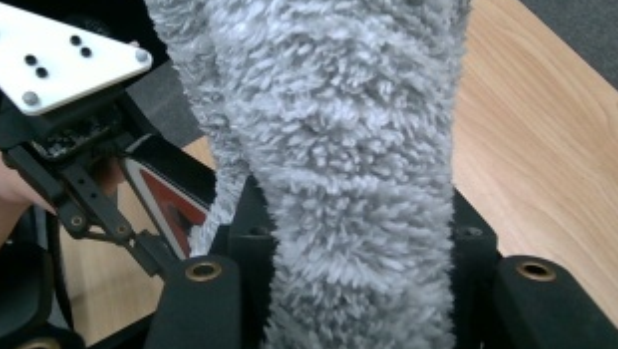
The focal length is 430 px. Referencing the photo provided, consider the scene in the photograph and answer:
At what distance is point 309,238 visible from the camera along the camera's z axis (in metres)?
0.074

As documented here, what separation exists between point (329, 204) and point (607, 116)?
1.415 feet

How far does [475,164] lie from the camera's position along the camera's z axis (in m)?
0.415

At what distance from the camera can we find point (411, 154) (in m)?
0.072

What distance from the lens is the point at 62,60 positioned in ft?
0.625

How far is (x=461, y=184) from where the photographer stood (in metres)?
0.411

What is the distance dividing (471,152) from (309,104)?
386 millimetres

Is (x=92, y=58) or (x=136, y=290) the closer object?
(x=92, y=58)

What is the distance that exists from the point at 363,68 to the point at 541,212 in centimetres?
37.2

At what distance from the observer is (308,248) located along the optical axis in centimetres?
7.4

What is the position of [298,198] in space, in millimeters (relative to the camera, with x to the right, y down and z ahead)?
(-2, 4, 74)

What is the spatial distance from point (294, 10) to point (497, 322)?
0.194 feet

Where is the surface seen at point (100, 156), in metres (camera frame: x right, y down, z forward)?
(-0.119, -0.010, 0.246)

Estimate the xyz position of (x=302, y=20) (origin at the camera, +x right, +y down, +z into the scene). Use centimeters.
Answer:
(-0.1, -2.4, 6.8)

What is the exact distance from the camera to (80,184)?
0.224 metres

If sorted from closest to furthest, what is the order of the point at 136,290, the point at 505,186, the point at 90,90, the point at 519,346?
the point at 519,346, the point at 90,90, the point at 505,186, the point at 136,290

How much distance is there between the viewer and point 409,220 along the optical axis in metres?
0.072

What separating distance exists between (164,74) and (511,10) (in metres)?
1.102

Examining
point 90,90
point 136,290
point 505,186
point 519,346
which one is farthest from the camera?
point 136,290

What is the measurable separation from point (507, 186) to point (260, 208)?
36.7 cm

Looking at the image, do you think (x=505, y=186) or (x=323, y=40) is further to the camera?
(x=505, y=186)

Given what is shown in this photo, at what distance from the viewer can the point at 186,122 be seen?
4.094 ft

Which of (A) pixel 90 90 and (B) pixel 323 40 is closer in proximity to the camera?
(B) pixel 323 40
